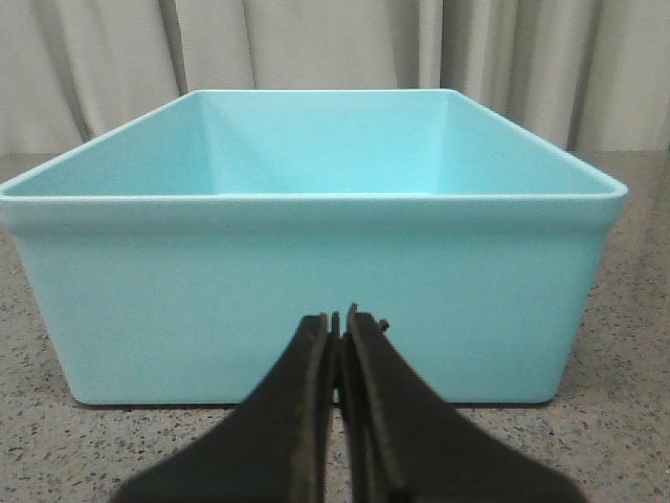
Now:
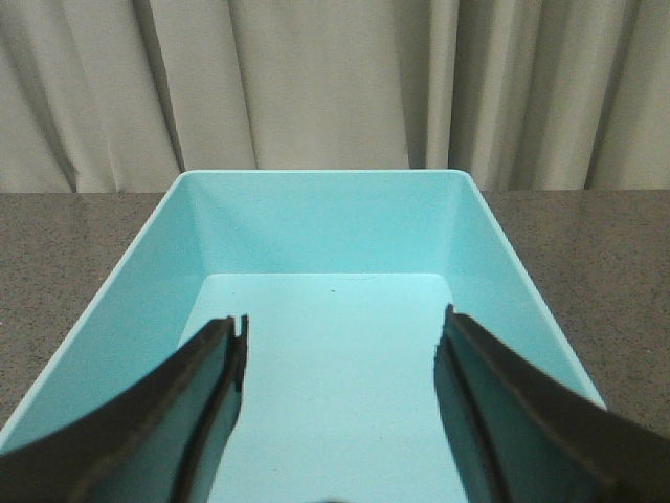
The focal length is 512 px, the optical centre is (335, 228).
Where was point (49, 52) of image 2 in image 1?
[73, 15]
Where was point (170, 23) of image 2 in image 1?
out of view
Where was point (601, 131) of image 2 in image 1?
[581, 95]
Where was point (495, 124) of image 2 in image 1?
[483, 84]
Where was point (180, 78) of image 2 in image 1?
[192, 36]
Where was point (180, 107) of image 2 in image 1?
[191, 65]
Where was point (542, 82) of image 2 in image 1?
[525, 48]
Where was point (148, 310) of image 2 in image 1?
[163, 181]
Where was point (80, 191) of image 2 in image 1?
hidden
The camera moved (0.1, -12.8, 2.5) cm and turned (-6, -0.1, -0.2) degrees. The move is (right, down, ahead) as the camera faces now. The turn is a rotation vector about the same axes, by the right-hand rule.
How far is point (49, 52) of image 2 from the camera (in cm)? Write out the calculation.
Match in image 1: (73, 15)
Lens distortion: small
Corrected for the turn = (73, 15) rotated by (6, 0.1, 0.2) degrees = (62, -52)
Shift in y = -52 - 52 = -104 px
Pixels from centre = -52 - 228 = -280 px
Depth = (focal length * move down - pixels from centre * move ahead) / shift = (512 * (-12.8) - (-280) * 2.5) / (-104) = (-6553.6 - (-700)) / (-104) = -5853.6 / (-104) = 56.3 cm
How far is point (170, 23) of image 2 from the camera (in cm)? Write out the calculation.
Match in image 1: out of view, so can't triangulate
Depth ≈ 53.3 cm
